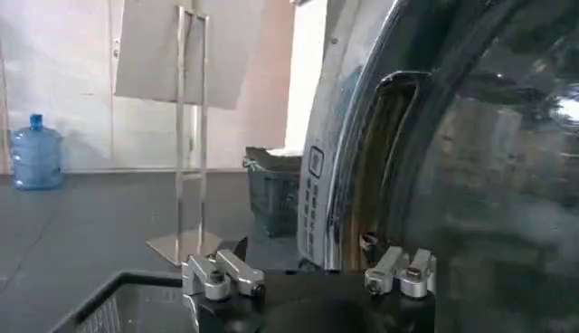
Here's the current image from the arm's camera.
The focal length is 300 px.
pixel x=261, y=134 depth (from camera)	317 cm.
direct distance pixel x=128, y=240–pixel x=78, y=219	46 cm.
lens-to-pixel x=62, y=151 distance	263 cm.
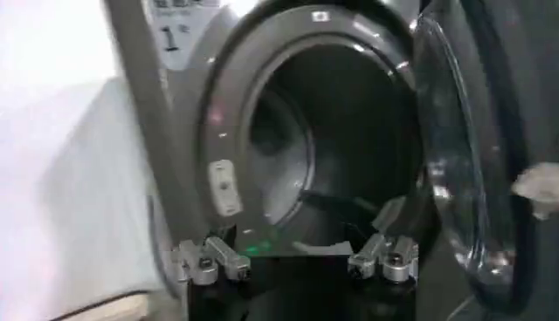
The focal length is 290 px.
pixel x=78, y=91 depth (from camera)	90 cm.
direct distance pixel x=63, y=36–pixel x=62, y=130	30 cm.
lens-to-pixel x=220, y=64 distance	43 cm.
